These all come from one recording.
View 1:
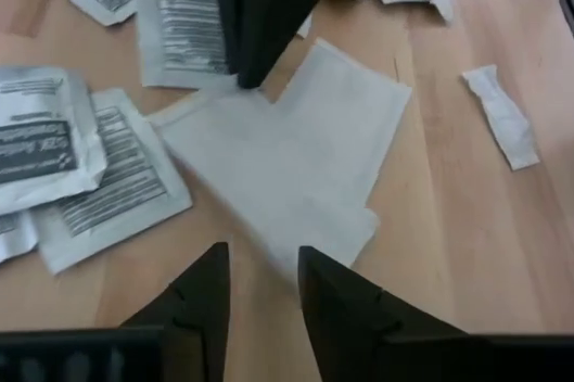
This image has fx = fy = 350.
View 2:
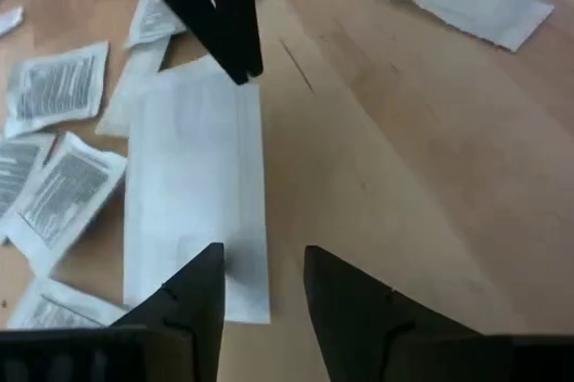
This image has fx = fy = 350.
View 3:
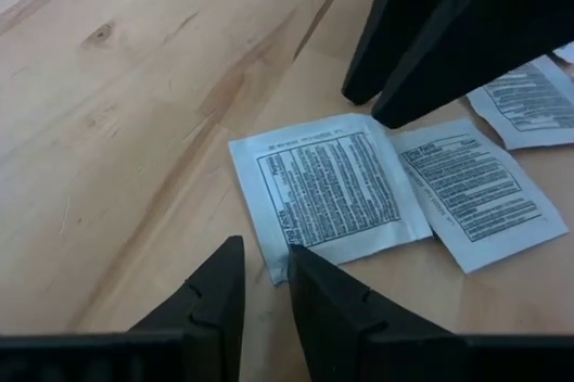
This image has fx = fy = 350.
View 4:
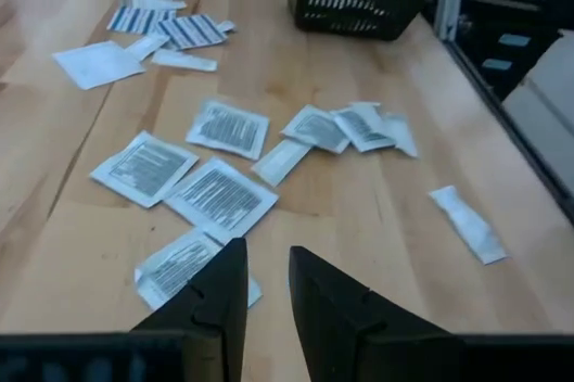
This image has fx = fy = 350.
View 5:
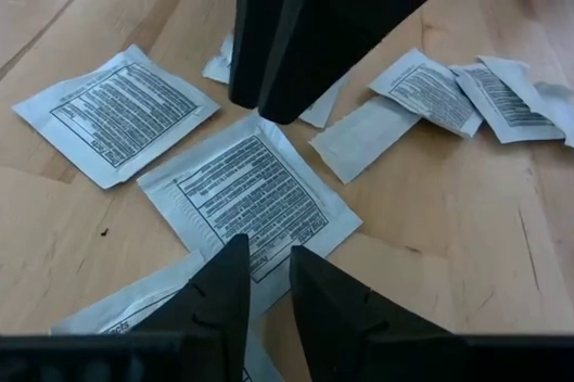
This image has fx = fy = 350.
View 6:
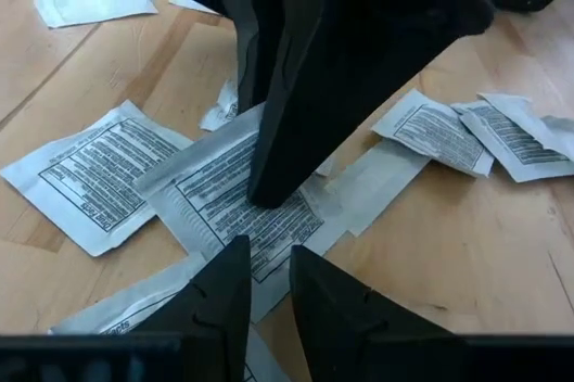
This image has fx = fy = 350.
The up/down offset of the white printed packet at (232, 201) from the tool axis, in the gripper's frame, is 1.4 centimeters up.
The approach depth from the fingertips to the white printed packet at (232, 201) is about 1.5 centimeters.
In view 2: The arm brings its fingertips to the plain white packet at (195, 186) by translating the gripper 2.4 centimeters left, 1.7 centimeters up and 2.1 centimeters forward.
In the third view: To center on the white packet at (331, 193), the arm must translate right.
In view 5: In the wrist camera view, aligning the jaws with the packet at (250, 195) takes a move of 0.6 centimeters left and 1.5 centimeters up.
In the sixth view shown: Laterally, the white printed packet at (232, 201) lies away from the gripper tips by 1.1 centimeters left.
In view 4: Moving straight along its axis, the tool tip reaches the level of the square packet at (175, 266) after 7.1 centimeters.
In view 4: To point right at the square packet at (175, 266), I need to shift 4.4 centimeters left and 4.5 centimeters down.
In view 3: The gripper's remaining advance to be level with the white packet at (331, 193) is 1.6 centimeters.
